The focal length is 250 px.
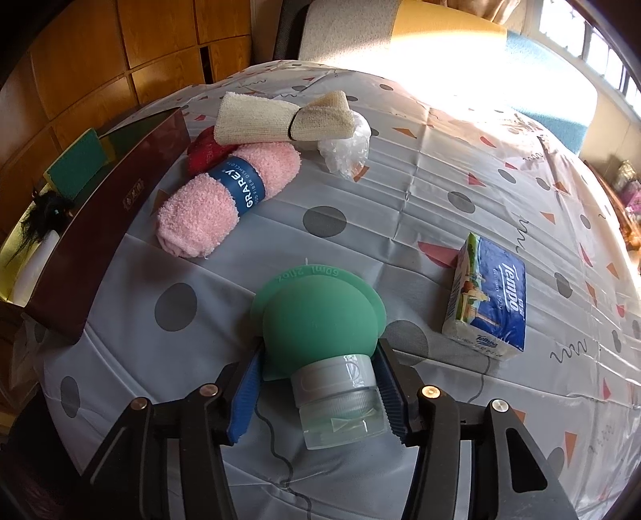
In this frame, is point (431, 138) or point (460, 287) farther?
point (431, 138)

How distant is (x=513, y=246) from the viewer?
6.85 inches

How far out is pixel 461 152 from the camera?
0.26 meters

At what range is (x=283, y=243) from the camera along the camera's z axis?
16.2 cm

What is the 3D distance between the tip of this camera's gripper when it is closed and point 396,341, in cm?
4.2

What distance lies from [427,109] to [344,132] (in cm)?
37.6

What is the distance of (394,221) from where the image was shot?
0.18 meters

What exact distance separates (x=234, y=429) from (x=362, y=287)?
0.280 feet

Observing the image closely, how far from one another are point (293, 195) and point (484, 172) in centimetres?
24.6

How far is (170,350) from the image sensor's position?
0.12 meters

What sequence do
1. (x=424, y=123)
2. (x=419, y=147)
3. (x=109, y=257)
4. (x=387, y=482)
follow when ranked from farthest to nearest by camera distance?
(x=424, y=123), (x=419, y=147), (x=109, y=257), (x=387, y=482)

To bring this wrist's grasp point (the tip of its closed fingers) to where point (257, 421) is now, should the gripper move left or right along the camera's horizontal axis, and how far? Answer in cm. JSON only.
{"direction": "left", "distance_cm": 3.1}

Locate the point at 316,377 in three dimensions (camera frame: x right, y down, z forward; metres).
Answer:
(-0.001, 0.038, 0.091)

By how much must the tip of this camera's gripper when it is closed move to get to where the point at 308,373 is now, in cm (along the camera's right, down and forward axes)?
(-0.5, 0.1, -3.6)

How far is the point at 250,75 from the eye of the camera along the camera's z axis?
44.3cm

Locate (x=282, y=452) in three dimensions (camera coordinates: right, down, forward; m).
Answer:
(-0.017, 0.082, 0.095)

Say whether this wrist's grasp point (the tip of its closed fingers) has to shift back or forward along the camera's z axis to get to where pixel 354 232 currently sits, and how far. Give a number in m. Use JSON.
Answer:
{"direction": "forward", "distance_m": 0.041}

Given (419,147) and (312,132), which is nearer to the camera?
(312,132)

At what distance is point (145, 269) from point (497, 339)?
0.23 meters

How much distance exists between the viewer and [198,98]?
39.3 cm

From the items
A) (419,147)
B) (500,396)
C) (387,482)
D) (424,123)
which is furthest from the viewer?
(424,123)

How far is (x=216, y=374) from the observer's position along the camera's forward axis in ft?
0.38

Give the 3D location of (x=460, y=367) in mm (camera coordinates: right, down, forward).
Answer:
(84, 52, 122)

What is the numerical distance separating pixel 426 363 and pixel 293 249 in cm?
10.8

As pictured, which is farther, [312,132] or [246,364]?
[312,132]

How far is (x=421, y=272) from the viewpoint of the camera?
0.15 meters
